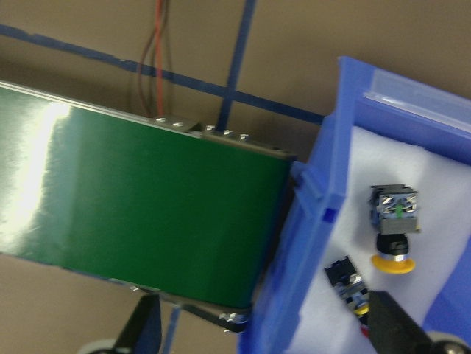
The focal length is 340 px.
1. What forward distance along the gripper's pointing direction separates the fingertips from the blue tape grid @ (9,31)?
~7.4 inches.
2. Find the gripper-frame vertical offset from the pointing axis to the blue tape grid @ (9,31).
7.0 inches up.
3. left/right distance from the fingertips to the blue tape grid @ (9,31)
9.2 inches left.
